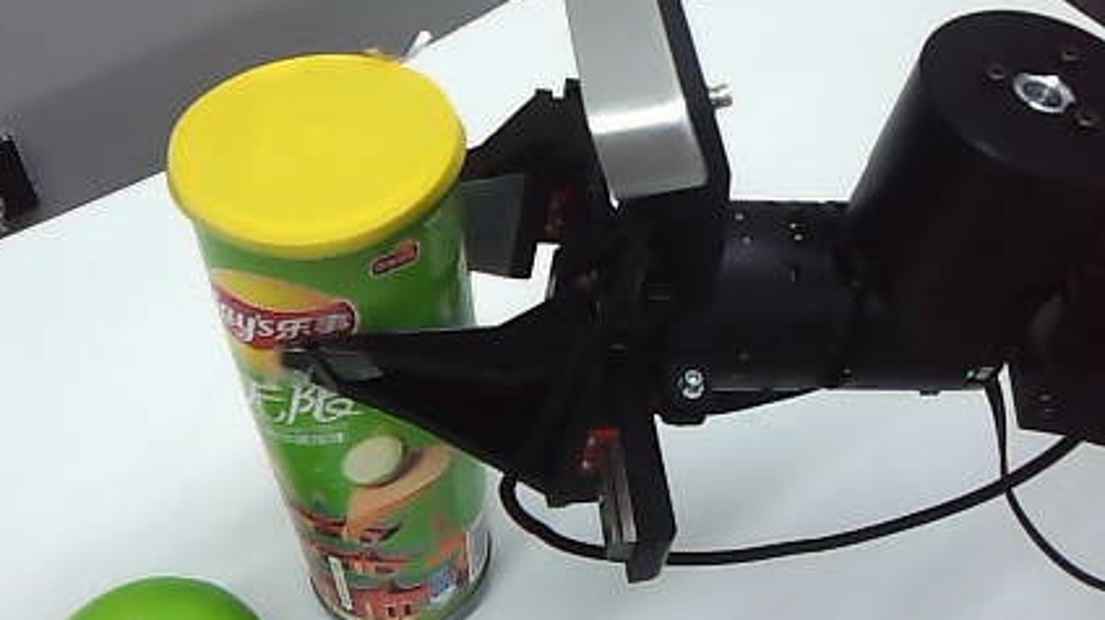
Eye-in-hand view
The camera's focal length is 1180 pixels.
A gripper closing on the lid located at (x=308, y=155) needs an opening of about 2.8 inches.
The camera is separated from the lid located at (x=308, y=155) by 11.2 inches.
